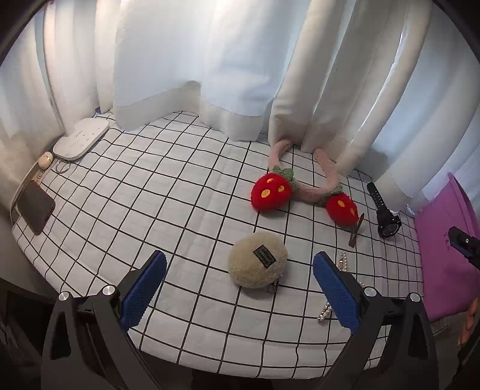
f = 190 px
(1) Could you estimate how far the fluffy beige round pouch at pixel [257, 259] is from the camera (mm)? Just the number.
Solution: 201
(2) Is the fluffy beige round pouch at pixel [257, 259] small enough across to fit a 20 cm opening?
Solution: Yes
